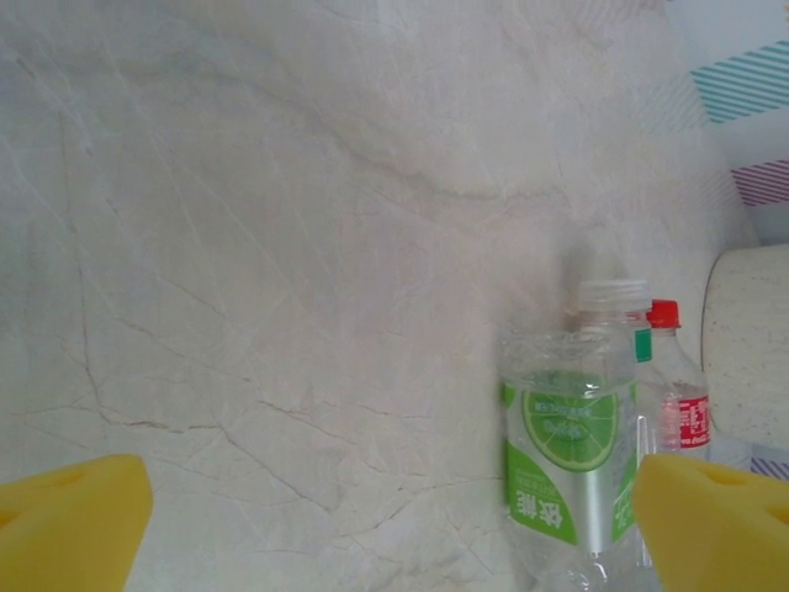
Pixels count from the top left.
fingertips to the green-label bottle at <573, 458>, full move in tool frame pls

right by 86 millimeters, down by 93 millimeters and forward by 101 millimeters

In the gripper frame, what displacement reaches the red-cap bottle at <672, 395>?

right by 179 millimeters, down by 115 millimeters and forward by 176 millimeters

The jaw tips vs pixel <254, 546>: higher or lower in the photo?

higher

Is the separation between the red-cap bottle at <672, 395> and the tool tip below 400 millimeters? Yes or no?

yes

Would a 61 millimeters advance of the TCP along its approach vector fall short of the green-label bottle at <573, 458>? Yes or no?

yes

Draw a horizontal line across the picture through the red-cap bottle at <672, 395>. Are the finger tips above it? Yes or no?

no

